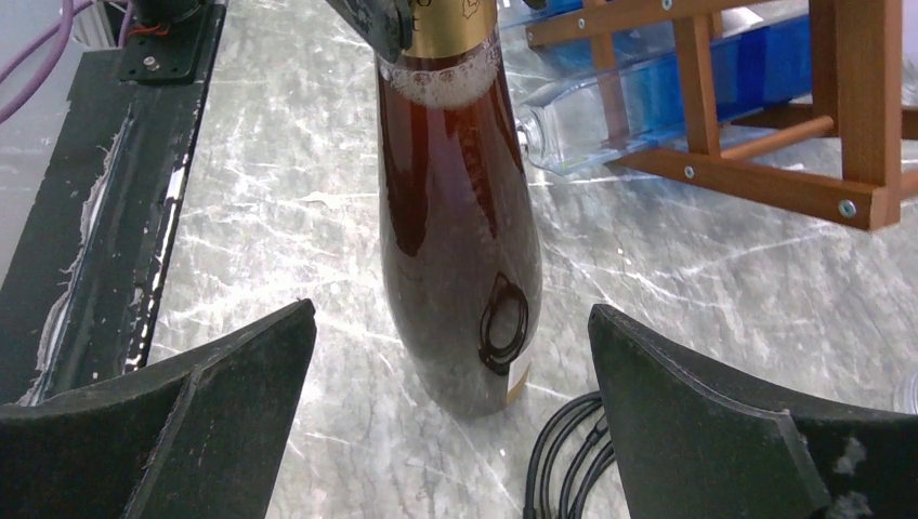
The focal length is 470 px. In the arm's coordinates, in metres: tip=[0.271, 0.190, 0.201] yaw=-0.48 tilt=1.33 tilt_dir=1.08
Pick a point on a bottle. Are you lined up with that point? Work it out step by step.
Bottle: at (457, 222)
Going straight down, the gripper lands at: (453, 368)
Offset right in the image ≈ 0.002 m
Offset up in the image ≈ 0.025 m
Image right, in the arm's axes = (cos(yaw), sin(yaw)) = (cos(-0.48), sin(-0.48)) = (0.887, -0.462)
Image up, in the arm's axes = (-sin(yaw), cos(yaw)) = (0.462, 0.887)
Move = offset right × image right + offset up × image up = 0.002 × (0.887, -0.462) + 0.025 × (0.462, 0.887) = (0.013, 0.021) m
Target = tip + move = (0.271, 0.190) + (0.013, 0.021) = (0.284, 0.211) m
Distance to move = √(0.013² + 0.021²) = 0.025 m
Lined up (within 0.02 m)? 0.025 ≥ 0.02, so no
